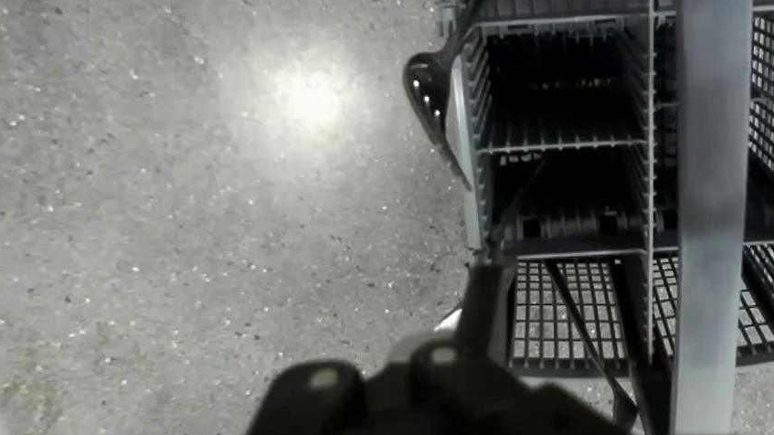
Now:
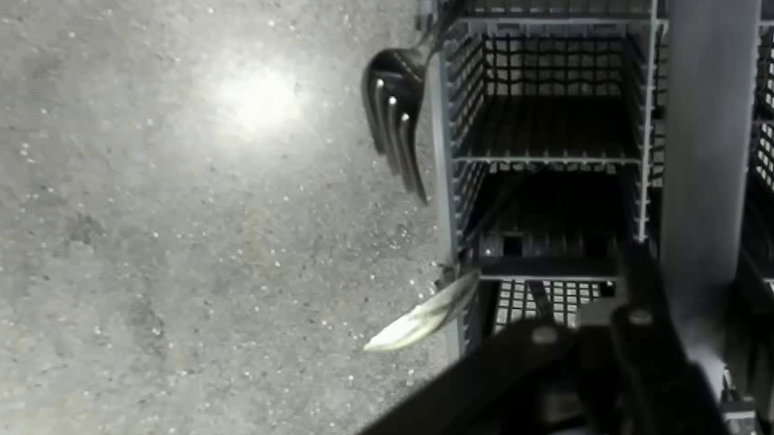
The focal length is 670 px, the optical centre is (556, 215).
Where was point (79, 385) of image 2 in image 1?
[134, 157]
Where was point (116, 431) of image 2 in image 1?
[190, 216]
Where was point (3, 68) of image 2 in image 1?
out of view
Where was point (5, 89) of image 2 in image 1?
out of view
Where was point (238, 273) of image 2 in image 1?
out of view
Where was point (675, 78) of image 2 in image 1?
moved
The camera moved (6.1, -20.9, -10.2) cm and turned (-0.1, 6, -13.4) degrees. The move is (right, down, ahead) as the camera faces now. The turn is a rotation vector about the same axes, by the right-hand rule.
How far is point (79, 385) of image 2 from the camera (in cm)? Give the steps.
Same point in image 1: (134, 157)
Lens distortion: small
Corrected for the turn = (134, 157) rotated by (0.1, -6, 13.4) degrees = (57, 39)
Disparity in y = 39 − 385 = -346 px
Pixels from centre = 39 − 215 = -176 px
Depth = (focal length × move down − pixels from centre × move ahead) / disparity = (670 × (-20.9) − (-176) × (-10.2)) / (-346) = (-14003 − 1795.2) / (-346) = -15798.2 / (-346) = 45.7 cm
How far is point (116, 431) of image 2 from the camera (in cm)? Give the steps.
Same point in image 1: (190, 216)
Lens distortion: small
Corrected for the turn = (190, 216) rotated by (0.1, -6, 13.4) degrees = (104, 116)
Disparity in y = 116 − 431 = -315 px
Pixels from centre = 116 − 215 = -99 px
Depth = (focal length × move down − pixels from centre × move ahead) / disparity = (670 × (-20.9) − (-99) × (-10.2)) / (-315) = (-14003 − 1009.8) / (-315) = -15012.8 / (-315) = 47.7 cm
